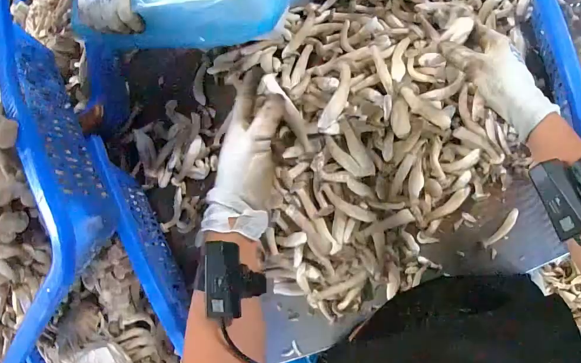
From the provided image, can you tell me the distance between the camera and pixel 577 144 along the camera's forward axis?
260 millimetres

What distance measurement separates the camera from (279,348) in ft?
1.912

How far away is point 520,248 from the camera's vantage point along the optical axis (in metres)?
0.481

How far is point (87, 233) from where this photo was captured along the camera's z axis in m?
0.408

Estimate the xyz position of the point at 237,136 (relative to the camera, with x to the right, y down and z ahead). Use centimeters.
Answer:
(-5.6, -4.9, 37.8)

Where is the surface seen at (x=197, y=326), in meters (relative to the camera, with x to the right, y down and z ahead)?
(-0.095, 0.135, 0.324)

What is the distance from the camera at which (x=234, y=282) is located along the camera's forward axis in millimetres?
324

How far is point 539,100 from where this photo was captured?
28.8 centimetres

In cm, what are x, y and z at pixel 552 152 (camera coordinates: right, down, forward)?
(23.8, -3.8, 27.3)

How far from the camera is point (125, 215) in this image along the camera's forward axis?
0.494 m

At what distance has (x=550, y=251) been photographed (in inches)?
18.13

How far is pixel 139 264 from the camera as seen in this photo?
473 millimetres
